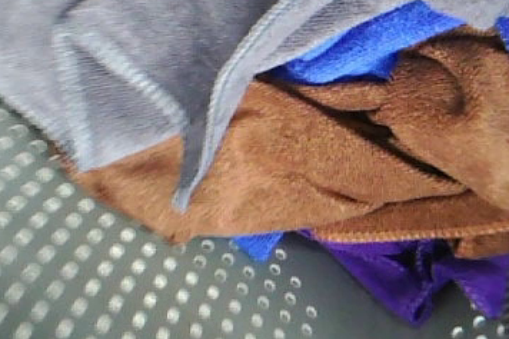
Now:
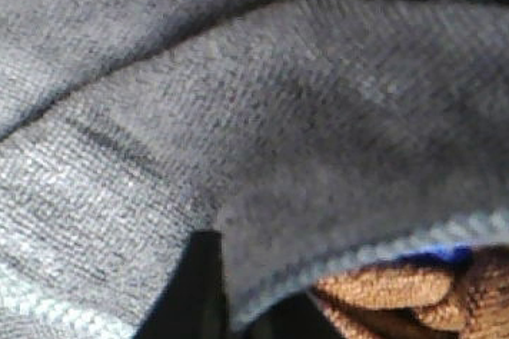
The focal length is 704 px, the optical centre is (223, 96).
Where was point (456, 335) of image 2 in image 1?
[386, 109]
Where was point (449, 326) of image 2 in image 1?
[381, 101]
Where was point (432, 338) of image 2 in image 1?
[373, 115]
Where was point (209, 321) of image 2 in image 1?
on the gripper
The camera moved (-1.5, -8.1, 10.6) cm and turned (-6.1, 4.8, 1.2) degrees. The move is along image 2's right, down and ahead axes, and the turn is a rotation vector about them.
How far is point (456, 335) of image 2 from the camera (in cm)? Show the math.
In image 1: (386, 109)
Lens distortion: small
With the camera's turn undone = (386, 109) rotated by (6.1, -4.8, -1.2) degrees = (325, 31)
Disparity in y = 31 - 335 = -304 px
Pixels from centre = 31 - 96 = -65 px
Depth = (focal length · move down - pixels from centre · move ahead) / disparity = (704 · (-8.1) - (-65) · 10.6) / (-304) = (-5702.4 - (-689)) / (-304) = -5013.4 / (-304) = 16.5 cm
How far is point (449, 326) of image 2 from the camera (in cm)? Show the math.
In image 1: (381, 101)
Lens distortion: small
With the camera's turn undone = (381, 101) rotated by (6.1, -4.8, -1.2) degrees = (320, 24)
Disparity in y = 24 - 326 = -302 px
Pixels from centre = 24 - 96 = -72 px
Depth = (focal length · move down - pixels from centre · move ahead) / disparity = (704 · (-8.1) - (-72) · 10.6) / (-302) = (-5702.4 - (-763.2)) / (-302) = -4939.2 / (-302) = 16.4 cm
